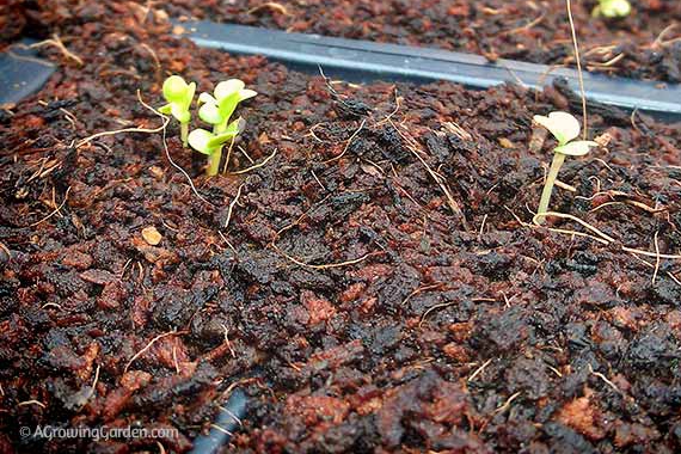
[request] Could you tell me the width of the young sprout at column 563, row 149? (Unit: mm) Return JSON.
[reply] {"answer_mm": 10}
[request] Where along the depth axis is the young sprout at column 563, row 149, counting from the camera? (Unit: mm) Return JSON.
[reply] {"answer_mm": 179}
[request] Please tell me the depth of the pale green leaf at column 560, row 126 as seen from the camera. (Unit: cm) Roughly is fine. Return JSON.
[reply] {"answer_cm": 18}
